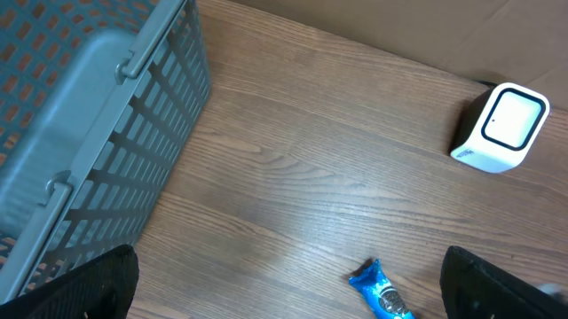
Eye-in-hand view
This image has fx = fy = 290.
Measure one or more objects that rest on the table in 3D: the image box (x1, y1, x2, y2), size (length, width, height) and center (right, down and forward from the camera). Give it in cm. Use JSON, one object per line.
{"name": "white black cube speaker", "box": [451, 83, 550, 174], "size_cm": [11.6, 9.1, 9.2], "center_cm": [33.7, -4.6, 46.3]}

